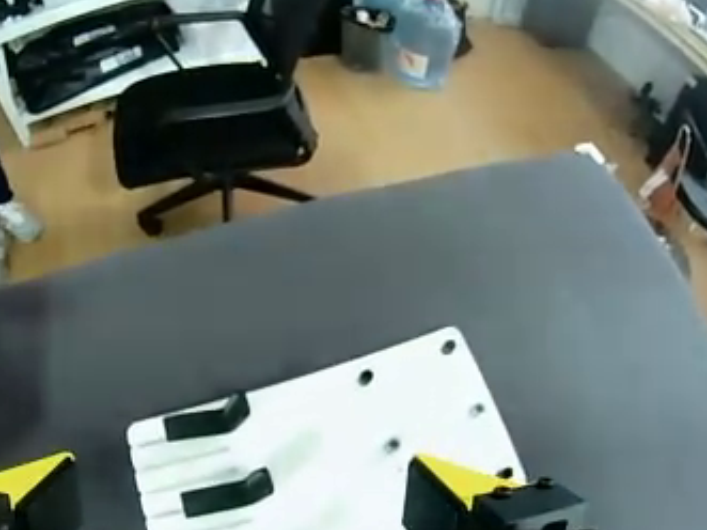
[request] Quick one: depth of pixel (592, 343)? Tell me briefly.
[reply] 42.0 cm, roughly.
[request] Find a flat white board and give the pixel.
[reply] (349, 407)
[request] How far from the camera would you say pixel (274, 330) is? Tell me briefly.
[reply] I'd say 39.0 cm.
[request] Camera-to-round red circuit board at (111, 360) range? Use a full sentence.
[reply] I can't tell, because I don't see any round red circuit board.
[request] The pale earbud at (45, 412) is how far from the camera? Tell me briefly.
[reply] I don't see a pale earbud.
